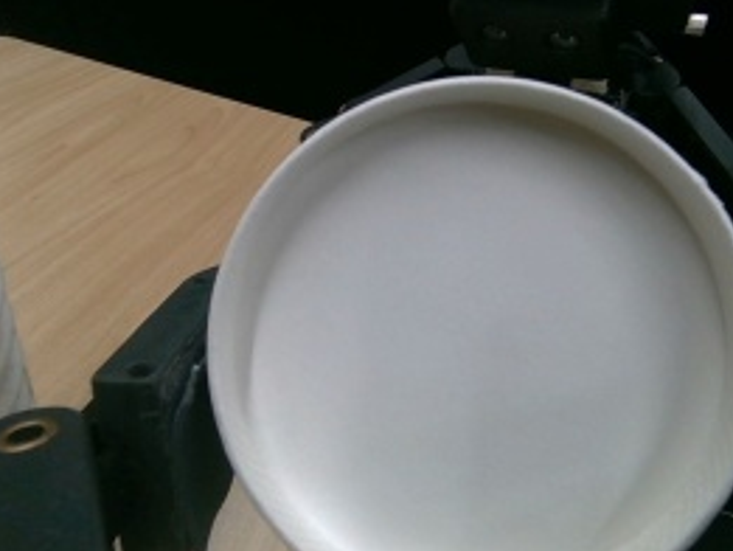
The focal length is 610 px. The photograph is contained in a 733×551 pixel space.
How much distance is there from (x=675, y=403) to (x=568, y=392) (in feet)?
0.04

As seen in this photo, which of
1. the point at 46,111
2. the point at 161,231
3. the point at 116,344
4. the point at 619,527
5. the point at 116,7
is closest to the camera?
the point at 619,527

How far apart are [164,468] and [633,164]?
6.6 cm

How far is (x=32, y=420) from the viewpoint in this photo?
6.9 centimetres

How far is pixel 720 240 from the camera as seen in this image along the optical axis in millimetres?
68

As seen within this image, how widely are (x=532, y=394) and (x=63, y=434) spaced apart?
0.174 ft

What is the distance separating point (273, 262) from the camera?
0.08 meters

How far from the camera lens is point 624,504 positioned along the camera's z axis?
7.1 centimetres

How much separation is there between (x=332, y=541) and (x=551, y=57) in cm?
14.8

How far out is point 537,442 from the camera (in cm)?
7.4

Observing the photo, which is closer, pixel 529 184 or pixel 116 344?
pixel 529 184

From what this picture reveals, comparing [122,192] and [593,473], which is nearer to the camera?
[593,473]

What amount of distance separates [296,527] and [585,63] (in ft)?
0.49

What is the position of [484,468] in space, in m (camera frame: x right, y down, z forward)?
(0.015, 0.024, 0.075)

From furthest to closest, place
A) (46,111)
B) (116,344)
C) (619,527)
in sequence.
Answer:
1. (46,111)
2. (116,344)
3. (619,527)

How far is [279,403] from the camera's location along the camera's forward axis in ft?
0.26

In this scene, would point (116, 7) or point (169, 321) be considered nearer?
point (169, 321)

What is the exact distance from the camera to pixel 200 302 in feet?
0.28

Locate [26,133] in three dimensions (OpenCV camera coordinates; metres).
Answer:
(-0.249, -0.105, 0.460)

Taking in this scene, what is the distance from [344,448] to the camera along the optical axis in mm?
77

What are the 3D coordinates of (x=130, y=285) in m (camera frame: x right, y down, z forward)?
(-0.134, 0.005, 0.356)

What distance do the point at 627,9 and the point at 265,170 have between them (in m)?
0.34

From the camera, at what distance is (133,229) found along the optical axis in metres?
0.39
